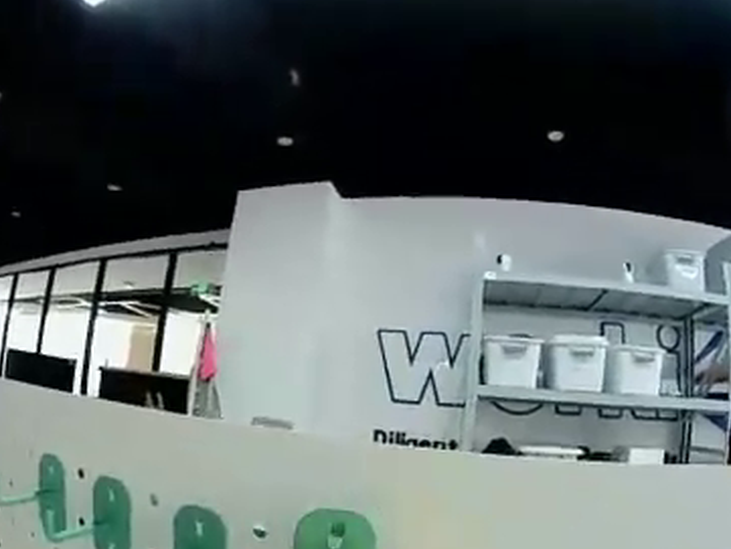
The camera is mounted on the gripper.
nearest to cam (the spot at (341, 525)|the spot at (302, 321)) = The spot at (341, 525)
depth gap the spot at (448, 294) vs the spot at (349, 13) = 0.8 m
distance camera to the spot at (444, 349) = 2.6 m
